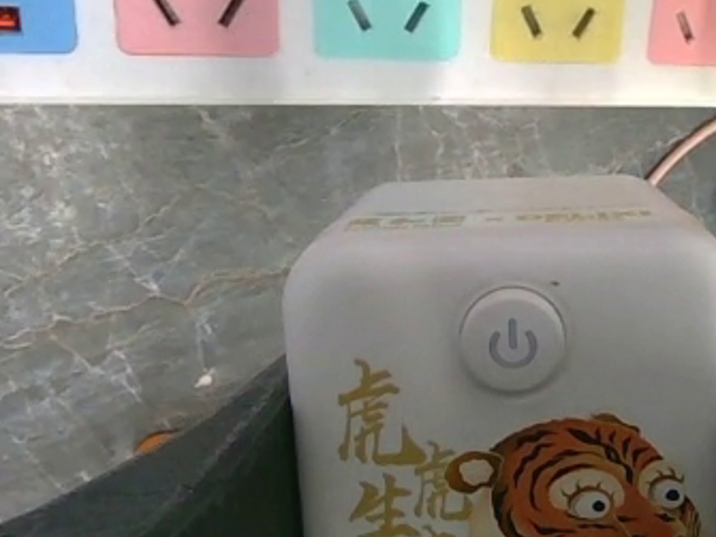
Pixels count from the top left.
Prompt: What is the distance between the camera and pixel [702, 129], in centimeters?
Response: 26.8 centimeters

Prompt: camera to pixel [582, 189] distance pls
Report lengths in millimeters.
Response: 135 millimeters

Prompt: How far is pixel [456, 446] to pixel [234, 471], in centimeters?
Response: 2.7 centimeters

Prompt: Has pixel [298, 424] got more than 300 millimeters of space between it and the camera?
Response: nope

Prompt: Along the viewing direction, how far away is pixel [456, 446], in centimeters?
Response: 11.2 centimeters

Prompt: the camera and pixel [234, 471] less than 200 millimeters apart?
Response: yep

